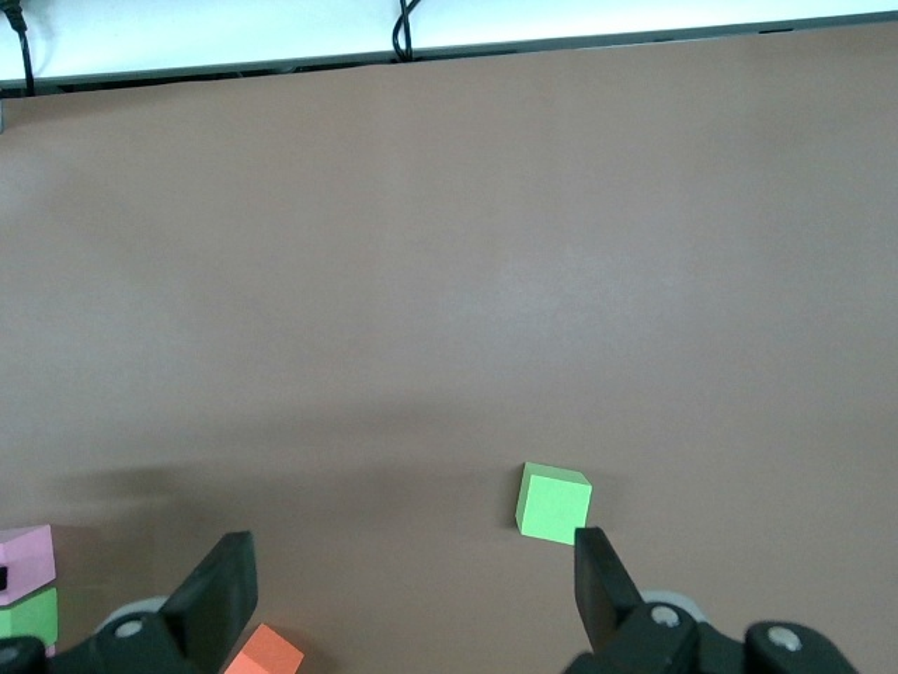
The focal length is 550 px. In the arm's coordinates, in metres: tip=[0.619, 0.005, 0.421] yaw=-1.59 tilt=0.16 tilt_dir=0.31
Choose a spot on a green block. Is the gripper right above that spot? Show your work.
Green block: at (553, 501)
Going straight down, the gripper lands at: (459, 406)
Offset right in the picture ≈ 0.091 m
Offset up in the picture ≈ -0.089 m
Picture right, in the arm's axes = (cos(yaw), sin(yaw)) = (cos(-1.59), sin(-1.59)) = (-0.019, -1.000)
Picture up, in the arm's axes = (-sin(yaw), cos(yaw)) = (1.000, -0.019)
Move = offset right × picture right + offset up × picture up = 0.091 × (-0.019, -1.000) + (-0.089) × (1.000, -0.019) = (-0.091, -0.089) m
Goal = tip + move = (0.619, 0.005) + (-0.091, -0.089) = (0.528, -0.084) m
Length of the move = √((-0.091)² + (-0.089)²) = 0.127 m
Lined up (within 0.02 m)? 0.127 ≥ 0.02, so no
